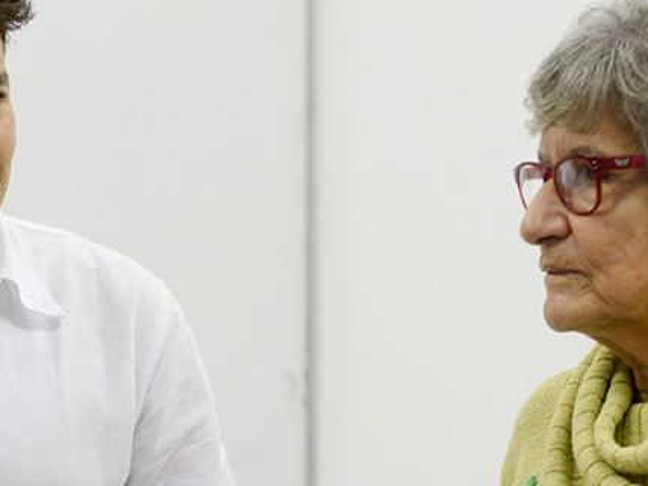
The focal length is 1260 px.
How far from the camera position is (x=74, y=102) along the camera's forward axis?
9.15 ft

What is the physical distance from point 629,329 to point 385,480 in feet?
5.27

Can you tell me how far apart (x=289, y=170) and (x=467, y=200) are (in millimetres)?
434

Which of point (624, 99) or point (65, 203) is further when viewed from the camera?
point (65, 203)

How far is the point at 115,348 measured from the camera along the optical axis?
1.60 m

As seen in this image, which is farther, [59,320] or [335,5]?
[335,5]

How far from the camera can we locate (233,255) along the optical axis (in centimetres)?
287

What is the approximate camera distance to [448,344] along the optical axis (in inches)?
119

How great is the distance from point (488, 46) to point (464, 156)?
0.85ft

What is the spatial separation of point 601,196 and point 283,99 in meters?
1.56

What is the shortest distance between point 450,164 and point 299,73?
0.42 metres

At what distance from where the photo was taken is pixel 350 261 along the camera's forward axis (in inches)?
117

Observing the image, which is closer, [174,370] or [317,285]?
[174,370]

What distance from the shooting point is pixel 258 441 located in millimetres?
2865

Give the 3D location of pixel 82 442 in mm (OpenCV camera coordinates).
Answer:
(-296, 245, 1525)

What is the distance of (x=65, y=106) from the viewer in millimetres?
2785

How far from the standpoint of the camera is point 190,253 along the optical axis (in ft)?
9.34

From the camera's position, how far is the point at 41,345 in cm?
156

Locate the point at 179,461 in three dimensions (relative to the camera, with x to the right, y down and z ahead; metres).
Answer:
(-0.19, 0.28, 1.61)

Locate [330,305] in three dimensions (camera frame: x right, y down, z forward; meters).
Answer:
(0.01, 0.14, 2.95)

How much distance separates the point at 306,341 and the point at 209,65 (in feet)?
2.16
